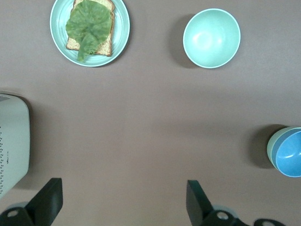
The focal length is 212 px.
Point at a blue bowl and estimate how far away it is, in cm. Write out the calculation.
Position in the image: (295, 153)
Endpoints: (288, 127), (288, 176)
Span in pixels = 176 - 127 = 49 px
Actual span ~ 13.1 cm
Distance from the camera = focal length * actual span / span in pixels = 212 * 13.1 / 49 = 56.7 cm
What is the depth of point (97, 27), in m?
0.515
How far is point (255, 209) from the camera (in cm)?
65.1
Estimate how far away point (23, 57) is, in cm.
56.5
